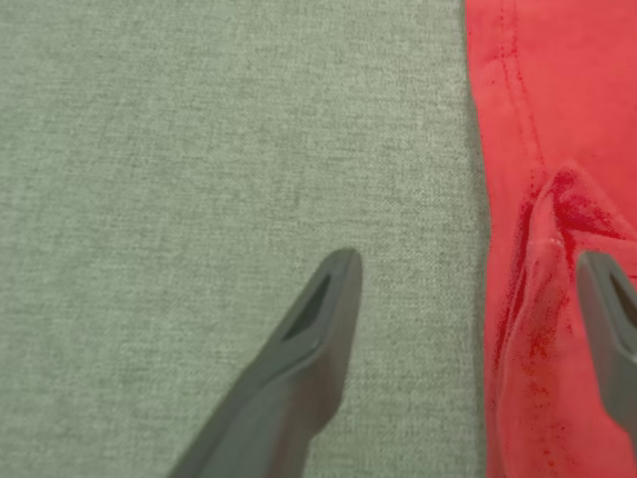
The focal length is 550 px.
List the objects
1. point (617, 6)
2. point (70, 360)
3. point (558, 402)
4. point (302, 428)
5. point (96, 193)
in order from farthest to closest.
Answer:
point (617, 6) > point (96, 193) > point (70, 360) > point (558, 402) > point (302, 428)

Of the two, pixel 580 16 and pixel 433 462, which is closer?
pixel 433 462

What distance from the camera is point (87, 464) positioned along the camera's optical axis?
0.128m

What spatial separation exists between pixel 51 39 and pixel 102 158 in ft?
0.180

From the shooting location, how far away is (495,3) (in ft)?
0.587

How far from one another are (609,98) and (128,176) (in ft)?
0.476

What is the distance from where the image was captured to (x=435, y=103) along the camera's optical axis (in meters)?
0.163

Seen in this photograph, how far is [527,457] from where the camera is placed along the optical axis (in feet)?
0.354

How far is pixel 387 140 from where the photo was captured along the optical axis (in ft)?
0.517

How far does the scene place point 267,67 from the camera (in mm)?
176

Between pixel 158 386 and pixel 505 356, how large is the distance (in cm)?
8.0

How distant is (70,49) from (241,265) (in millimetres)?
97

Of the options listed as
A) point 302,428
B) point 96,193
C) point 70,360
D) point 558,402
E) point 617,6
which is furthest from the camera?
point 617,6

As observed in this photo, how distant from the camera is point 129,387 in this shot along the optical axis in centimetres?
13.4

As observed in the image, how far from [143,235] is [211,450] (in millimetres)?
89

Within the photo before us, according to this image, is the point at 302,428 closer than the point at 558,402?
Yes

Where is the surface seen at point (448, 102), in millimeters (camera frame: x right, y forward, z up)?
(40, 163, 43)

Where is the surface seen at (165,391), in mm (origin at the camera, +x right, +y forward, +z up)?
(-34, 132, -35)

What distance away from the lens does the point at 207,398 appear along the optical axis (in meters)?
0.130

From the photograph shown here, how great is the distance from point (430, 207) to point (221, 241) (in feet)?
0.181

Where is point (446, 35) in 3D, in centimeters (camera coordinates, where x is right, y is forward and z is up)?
(4.3, 17.9, 7.0)

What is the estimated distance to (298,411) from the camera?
0.080 m
